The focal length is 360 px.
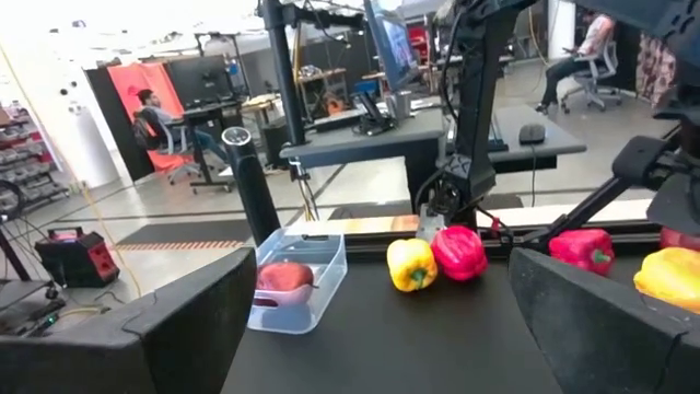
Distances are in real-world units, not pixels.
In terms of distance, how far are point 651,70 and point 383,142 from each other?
16.093ft

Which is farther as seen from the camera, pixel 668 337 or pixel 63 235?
pixel 63 235

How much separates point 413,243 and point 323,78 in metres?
5.456

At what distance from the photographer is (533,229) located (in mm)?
620

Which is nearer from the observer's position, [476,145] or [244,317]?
[244,317]

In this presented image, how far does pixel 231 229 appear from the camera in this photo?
10.161 feet

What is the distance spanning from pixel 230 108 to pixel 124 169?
2343 millimetres

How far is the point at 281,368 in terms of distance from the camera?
0.462m

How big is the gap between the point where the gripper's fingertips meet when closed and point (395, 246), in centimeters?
45.5

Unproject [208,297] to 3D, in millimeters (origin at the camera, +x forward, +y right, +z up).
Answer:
(77, -32, -21)

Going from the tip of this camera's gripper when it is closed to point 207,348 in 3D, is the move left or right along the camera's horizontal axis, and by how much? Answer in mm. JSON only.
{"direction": "left", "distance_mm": 42}

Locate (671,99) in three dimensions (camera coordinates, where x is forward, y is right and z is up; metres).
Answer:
(0.337, 0.306, 0.097)

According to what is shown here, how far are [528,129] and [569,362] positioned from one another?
100.8 cm

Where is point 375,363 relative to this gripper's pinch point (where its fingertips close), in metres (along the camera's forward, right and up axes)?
(0.329, 0.018, -0.185)

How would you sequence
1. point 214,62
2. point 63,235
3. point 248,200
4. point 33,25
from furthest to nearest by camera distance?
point 33,25
point 214,62
point 63,235
point 248,200

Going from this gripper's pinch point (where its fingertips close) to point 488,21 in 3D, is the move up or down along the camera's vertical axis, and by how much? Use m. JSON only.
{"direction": "up", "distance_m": 0.242}

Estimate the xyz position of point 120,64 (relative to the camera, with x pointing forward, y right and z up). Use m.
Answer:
(5.038, -3.338, 1.954)

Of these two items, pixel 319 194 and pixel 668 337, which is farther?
pixel 319 194

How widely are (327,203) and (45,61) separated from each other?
444.6cm

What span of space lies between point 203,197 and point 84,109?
8.570 ft

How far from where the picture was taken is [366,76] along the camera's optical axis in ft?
18.708

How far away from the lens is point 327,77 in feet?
18.296

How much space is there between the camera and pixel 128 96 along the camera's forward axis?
4988 mm

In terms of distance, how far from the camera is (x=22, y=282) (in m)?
2.541

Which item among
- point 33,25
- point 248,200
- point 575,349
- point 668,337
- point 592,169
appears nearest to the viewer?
point 668,337

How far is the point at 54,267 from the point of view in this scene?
2.525 m

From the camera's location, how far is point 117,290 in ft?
8.163
